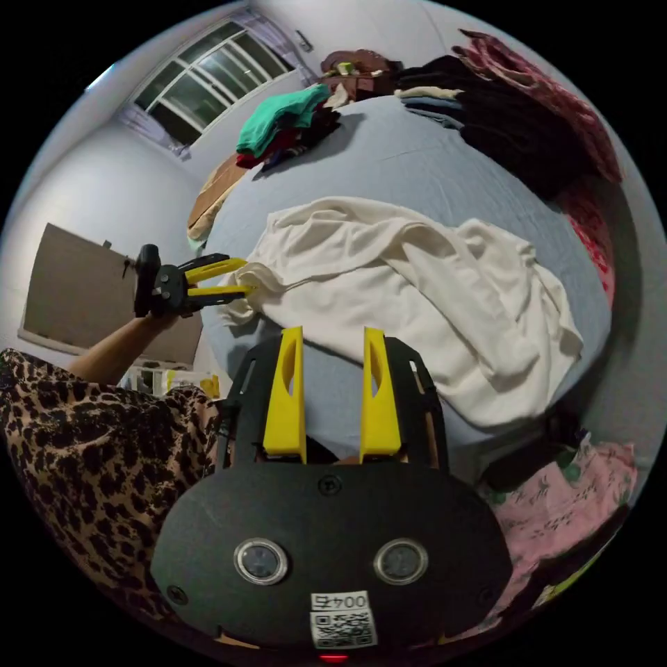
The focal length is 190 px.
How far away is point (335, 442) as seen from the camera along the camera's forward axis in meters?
0.284

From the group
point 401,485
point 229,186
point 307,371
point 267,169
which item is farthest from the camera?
point 229,186

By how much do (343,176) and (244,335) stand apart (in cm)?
44.6

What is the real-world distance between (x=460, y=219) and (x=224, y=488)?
403 millimetres

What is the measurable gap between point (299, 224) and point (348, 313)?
250 mm

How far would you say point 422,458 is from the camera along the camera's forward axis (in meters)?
0.057

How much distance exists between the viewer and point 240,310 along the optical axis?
1.233 ft

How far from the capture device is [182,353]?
182.5 centimetres

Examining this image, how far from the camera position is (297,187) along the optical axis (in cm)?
43.9

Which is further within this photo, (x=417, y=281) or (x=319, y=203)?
(x=319, y=203)

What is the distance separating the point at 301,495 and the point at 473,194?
44.8 centimetres

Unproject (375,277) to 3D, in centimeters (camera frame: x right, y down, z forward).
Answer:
(6.3, -9.4, 28.4)

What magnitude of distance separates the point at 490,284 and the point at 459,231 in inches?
3.96

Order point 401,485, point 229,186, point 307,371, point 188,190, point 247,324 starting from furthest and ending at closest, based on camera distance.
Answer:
1. point 188,190
2. point 229,186
3. point 247,324
4. point 307,371
5. point 401,485

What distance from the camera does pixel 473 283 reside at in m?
0.227

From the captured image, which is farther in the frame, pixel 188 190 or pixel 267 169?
pixel 188 190

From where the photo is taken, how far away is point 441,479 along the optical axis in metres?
0.044

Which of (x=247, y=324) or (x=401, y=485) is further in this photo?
(x=247, y=324)

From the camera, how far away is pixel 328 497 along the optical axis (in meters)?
0.042

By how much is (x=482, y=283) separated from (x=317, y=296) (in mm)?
261

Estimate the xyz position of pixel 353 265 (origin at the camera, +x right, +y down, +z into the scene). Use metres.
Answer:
(0.031, -0.119, 0.300)

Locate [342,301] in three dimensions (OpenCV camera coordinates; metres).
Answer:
(0.013, -0.060, 0.303)

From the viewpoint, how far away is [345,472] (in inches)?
1.90
